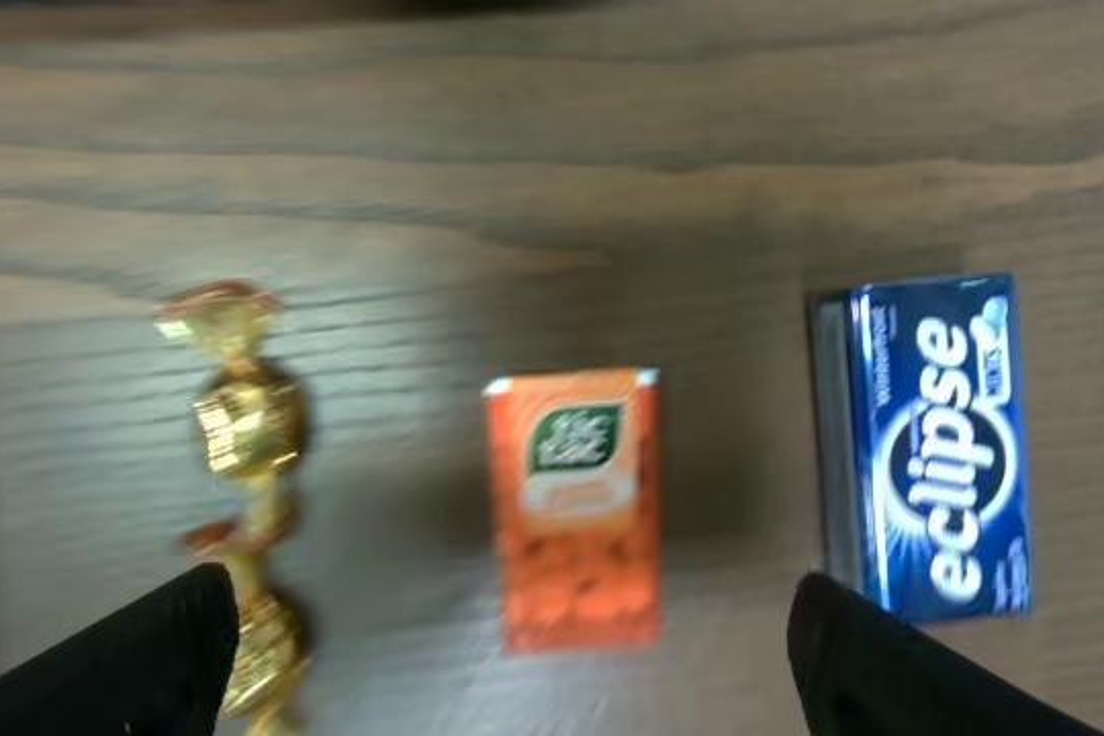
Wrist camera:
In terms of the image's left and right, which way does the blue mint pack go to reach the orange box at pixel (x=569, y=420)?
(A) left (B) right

A

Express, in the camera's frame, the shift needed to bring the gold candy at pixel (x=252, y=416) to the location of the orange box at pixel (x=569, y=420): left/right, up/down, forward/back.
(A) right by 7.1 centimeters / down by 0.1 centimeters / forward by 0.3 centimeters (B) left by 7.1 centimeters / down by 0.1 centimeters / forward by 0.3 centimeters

A

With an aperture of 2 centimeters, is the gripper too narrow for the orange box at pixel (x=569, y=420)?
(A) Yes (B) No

A

